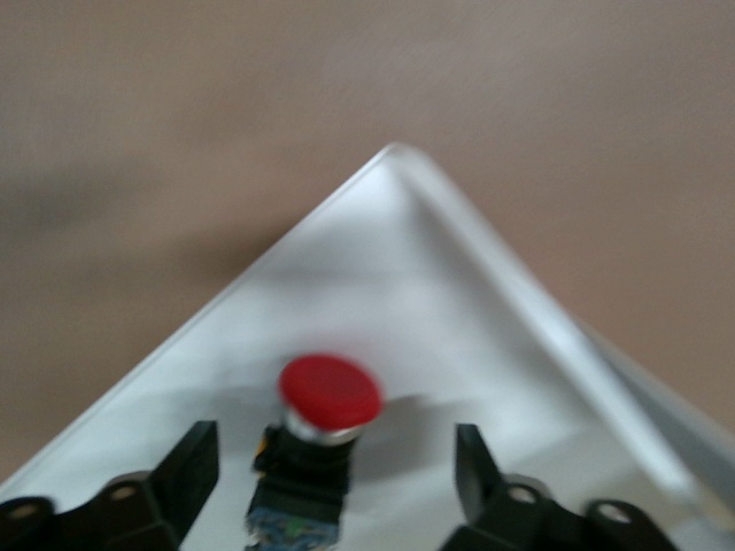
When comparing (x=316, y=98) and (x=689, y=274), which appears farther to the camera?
(x=689, y=274)

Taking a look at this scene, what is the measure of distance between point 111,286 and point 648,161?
0.389 metres

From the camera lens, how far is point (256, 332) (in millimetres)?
252

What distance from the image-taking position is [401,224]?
263 millimetres

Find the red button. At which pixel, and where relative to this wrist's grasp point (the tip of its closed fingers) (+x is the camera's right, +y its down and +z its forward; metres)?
[331, 396], offset (-0.007, -0.005, 0.039)

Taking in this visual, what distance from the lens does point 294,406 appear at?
200 mm

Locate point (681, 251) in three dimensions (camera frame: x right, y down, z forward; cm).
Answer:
(22.4, -1.8, 31.7)

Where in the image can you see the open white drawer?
(482,246)

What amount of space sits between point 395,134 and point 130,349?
0.254 meters

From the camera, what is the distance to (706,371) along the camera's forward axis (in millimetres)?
344

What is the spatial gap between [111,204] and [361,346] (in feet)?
0.661

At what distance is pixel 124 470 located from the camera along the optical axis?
0.265 metres

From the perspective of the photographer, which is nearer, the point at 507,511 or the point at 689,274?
the point at 507,511

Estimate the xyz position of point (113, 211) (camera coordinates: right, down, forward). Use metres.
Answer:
(-0.180, -0.046, 0.308)

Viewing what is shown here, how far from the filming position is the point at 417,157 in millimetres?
298

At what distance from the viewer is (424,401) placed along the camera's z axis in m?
0.279

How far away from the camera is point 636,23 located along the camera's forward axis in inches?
10.86

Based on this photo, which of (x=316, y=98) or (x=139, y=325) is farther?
(x=139, y=325)

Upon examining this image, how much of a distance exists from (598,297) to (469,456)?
0.247 metres
